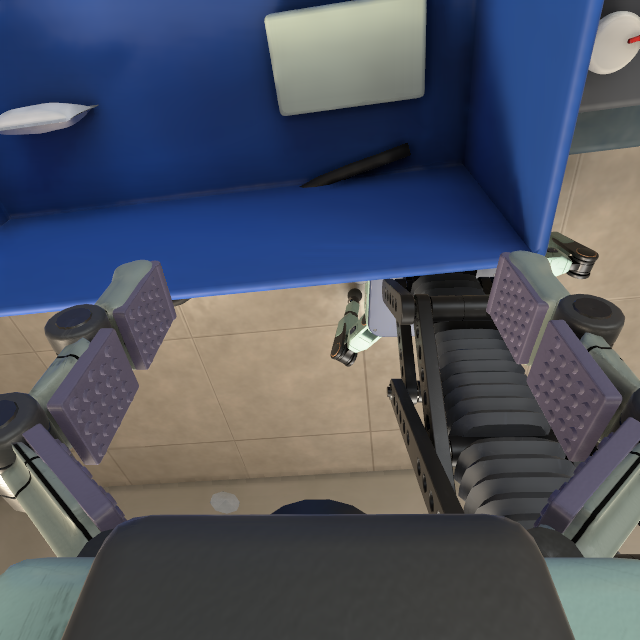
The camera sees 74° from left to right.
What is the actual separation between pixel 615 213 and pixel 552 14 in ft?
3.987

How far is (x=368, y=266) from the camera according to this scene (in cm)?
27.6

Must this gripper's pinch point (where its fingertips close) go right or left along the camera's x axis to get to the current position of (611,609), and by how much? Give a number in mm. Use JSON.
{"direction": "right", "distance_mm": 27}

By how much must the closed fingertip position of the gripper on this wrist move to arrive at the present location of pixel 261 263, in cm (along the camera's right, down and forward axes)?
(-4.4, -2.8, 15.8)

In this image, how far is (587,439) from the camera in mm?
91

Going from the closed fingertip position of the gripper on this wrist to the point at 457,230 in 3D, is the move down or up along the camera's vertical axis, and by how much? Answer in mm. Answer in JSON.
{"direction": "up", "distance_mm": 52}

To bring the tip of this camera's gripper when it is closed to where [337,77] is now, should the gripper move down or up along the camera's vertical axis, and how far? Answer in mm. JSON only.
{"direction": "up", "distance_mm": 181}

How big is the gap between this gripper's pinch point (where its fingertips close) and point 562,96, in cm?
17.3

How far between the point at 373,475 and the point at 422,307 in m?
1.492

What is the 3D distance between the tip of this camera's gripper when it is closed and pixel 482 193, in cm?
25.8

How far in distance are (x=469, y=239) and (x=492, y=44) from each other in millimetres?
143

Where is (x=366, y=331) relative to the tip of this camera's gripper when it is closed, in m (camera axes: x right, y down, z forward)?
(0.125, 0.043, 1.014)

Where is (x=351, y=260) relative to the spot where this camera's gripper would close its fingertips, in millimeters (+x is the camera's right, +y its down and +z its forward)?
(18, -28, 146)

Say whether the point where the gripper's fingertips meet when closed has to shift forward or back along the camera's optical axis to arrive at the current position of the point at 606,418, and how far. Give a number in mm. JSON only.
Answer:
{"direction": "back", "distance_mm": 53}

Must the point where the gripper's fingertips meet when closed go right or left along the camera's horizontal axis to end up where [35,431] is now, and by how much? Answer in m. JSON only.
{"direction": "left", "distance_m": 0.058}

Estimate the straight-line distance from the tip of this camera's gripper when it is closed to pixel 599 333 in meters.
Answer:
0.076

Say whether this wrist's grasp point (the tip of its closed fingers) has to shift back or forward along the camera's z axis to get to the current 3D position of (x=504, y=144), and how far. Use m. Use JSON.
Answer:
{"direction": "forward", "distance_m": 0.155}

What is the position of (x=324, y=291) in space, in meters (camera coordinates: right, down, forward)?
(0.015, -0.092, 1.365)

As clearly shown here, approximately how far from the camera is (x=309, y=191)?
15.55 inches

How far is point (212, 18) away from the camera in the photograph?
0.332 meters
